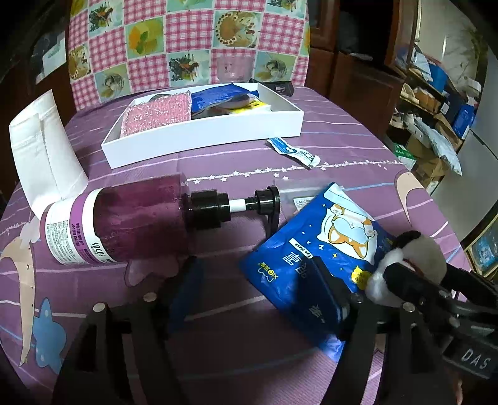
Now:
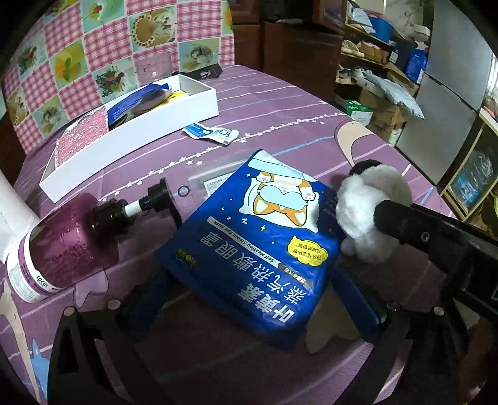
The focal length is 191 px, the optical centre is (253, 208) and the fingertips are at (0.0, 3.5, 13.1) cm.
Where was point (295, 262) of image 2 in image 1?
[355, 287]
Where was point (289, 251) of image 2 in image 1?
[352, 278]
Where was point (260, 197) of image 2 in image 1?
[334, 228]
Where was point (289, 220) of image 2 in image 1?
[354, 252]
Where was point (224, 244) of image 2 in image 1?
[303, 265]
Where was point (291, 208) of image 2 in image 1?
[356, 241]
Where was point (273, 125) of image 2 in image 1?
[347, 160]
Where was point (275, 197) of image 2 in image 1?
[345, 229]
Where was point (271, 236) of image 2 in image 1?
[340, 264]
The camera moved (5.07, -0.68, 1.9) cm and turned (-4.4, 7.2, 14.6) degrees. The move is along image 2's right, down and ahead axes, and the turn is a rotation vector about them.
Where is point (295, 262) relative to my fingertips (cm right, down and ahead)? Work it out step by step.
Same point in image 1: (355, 287)
Lens distortion: too large to triangulate
Depth by eye ≈ 11.1 cm
Right of the camera = (x - centre x) × depth / focal length = (295 - 253) × 11.1 / 191 = 2.4 cm
Down from the camera = (y - centre y) × depth / focal length = (262 - 208) × 11.1 / 191 = 3.1 cm
Offset = (right, down, depth) - fingertips = (2.4, 3.1, 11.1) - (0.0, 3.5, 13.1) = (2.4, -0.4, -2.0) cm
Would closing now pinch that exact spot? maybe
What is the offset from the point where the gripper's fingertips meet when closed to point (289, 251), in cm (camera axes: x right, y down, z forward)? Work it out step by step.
Same point in image 1: (352, 278)
Lens distortion: too large to triangulate
Depth by eye ≈ 11.4 cm
Right of the camera ≈ 2.3 cm
Down from the camera ≈ 2.6 cm
Offset = (right, down, depth) - fingertips = (2.3, 2.6, 11.4) - (0.0, 3.5, 13.1) = (2.3, -0.9, -1.7) cm
Would closing now pinch that exact spot? maybe
